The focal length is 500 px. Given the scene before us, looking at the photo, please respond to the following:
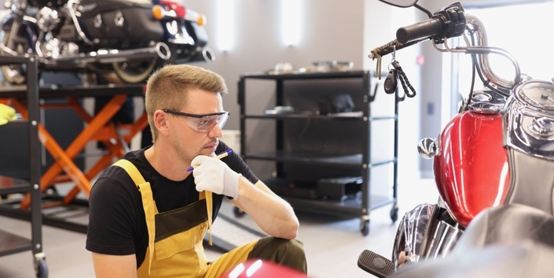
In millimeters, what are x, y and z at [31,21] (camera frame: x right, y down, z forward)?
(-2234, -1063, 4586)

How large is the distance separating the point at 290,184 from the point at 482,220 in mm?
3537

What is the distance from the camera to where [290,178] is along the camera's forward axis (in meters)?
4.67

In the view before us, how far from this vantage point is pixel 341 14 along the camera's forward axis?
4324 mm

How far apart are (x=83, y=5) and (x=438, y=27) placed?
3.73 metres

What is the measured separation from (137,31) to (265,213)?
2729 millimetres

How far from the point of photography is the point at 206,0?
5312 mm

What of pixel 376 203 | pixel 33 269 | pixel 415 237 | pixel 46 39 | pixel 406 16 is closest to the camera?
pixel 415 237

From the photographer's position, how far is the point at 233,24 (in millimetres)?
5062

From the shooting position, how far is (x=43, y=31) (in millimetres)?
4402

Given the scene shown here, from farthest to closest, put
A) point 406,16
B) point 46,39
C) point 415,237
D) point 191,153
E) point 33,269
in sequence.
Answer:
point 406,16 > point 46,39 > point 33,269 > point 191,153 > point 415,237

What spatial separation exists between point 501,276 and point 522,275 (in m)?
0.03

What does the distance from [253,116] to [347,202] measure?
1.05 metres

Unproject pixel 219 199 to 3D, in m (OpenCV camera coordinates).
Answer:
(-0.20, 0.21, 1.78)

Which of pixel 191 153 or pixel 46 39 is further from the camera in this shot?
pixel 46 39

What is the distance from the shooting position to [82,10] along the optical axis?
4117mm

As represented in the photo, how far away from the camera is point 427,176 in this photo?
636 cm

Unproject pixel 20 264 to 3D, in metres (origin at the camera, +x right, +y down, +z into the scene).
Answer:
(-1.50, 0.73, 2.96)

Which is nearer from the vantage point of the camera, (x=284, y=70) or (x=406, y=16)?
(x=284, y=70)

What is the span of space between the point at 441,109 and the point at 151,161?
5.23 metres

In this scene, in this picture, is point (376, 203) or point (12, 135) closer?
point (376, 203)

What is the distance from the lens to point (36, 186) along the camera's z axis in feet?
8.59

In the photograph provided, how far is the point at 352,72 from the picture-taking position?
3.58m
